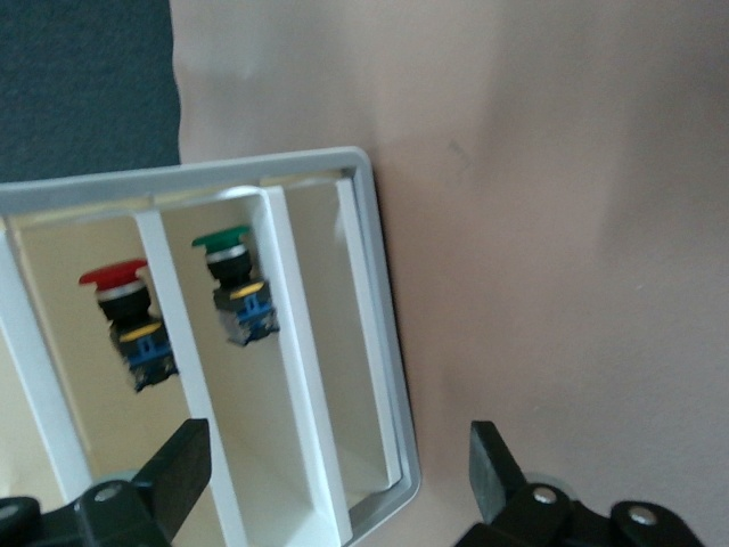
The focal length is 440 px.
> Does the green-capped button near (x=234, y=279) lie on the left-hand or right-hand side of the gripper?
Left.
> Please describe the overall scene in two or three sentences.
A pale, divided container with a grey rim rests on a pinkish-beige surface, with a dark blue-green textured area visible at the upper left. Two push buttons, one with a red cap and one with a green cap, lie in separate compartments of the container. Two black gripper fingers extend into view along the bottom edge.
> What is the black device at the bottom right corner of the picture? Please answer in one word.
Gripper
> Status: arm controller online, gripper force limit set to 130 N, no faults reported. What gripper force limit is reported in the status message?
130 N
